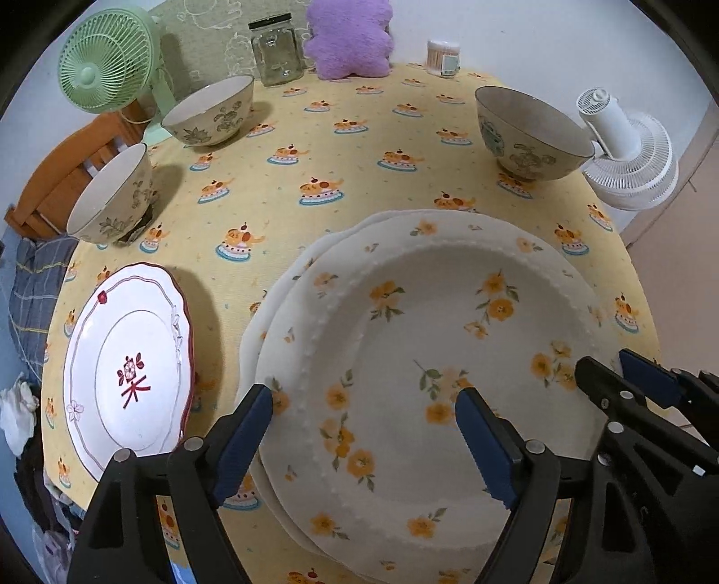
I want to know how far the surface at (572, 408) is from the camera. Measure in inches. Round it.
Somewhere near 5 in.
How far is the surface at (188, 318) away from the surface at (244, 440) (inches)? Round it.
Roughly 4 in.
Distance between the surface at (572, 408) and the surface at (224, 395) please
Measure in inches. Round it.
~8 in
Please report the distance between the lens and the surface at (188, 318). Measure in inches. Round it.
The camera is 6 in from the surface at (188, 318).
